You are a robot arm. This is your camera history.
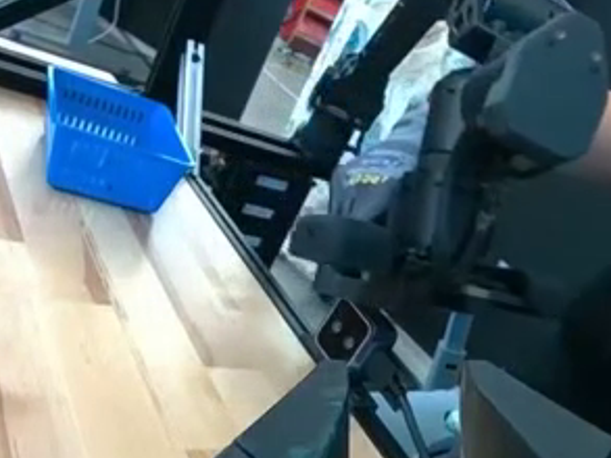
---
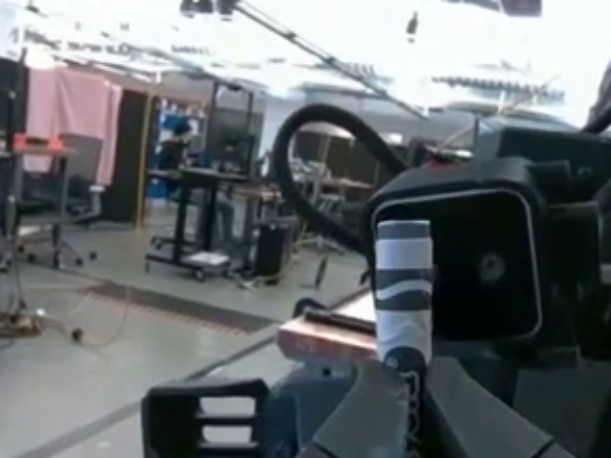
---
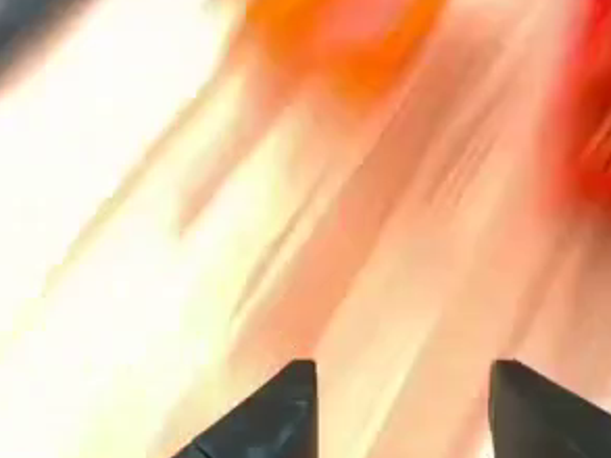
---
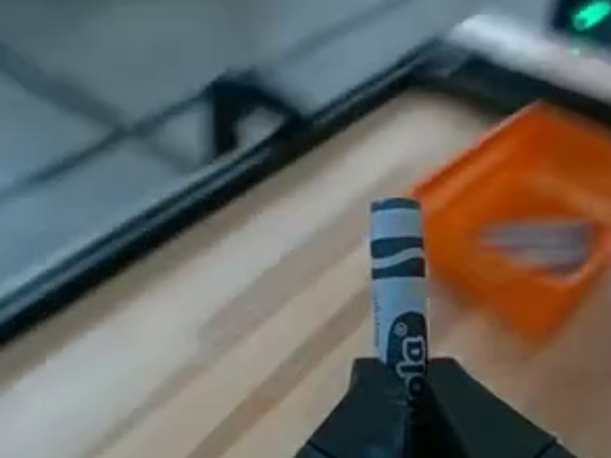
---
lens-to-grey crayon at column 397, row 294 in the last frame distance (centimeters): 10
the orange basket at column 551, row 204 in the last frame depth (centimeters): 48
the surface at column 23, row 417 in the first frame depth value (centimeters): 32
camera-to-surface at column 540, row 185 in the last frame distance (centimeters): 48
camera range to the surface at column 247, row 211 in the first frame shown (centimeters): 88
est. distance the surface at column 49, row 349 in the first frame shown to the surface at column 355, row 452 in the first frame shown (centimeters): 19
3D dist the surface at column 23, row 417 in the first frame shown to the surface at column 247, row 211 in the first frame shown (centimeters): 57
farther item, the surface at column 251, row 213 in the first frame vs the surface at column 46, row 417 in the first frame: surface at column 251, row 213 in the first frame
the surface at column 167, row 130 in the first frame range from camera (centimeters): 65
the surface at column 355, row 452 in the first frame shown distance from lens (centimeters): 41
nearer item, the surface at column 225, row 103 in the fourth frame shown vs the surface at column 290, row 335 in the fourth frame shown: surface at column 290, row 335 in the fourth frame shown
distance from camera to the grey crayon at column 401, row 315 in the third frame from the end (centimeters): 10
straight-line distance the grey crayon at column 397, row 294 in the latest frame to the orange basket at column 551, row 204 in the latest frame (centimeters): 41
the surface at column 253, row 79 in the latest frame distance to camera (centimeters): 52
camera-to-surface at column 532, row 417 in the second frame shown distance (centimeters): 14
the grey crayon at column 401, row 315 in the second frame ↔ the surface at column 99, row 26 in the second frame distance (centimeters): 627
